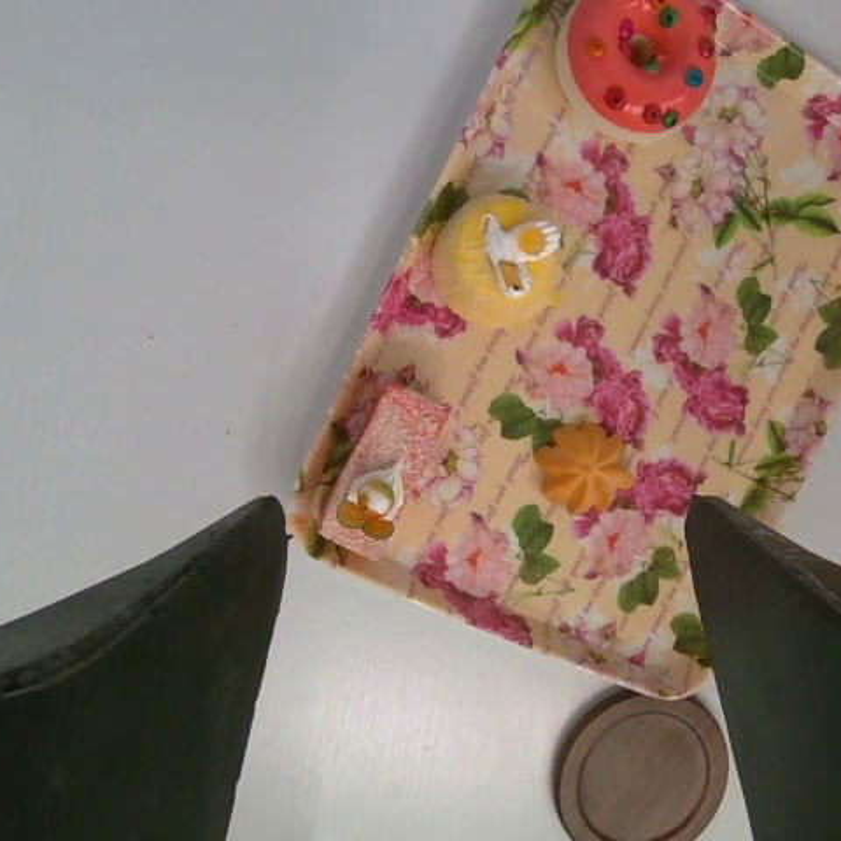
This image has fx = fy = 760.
The dark wooden coaster at <642, 771> lies at roughly 36.3 cm from the camera.
The floral tray at <740, 223> lies at roughly 35.1 cm from the camera.
The red donut lies at roughly 30.4 cm from the camera.
The orange pastry at <586, 473> lies at roughly 33.1 cm from the camera.
The true width of the orange pastry at <586, 473> is 3.7 cm.
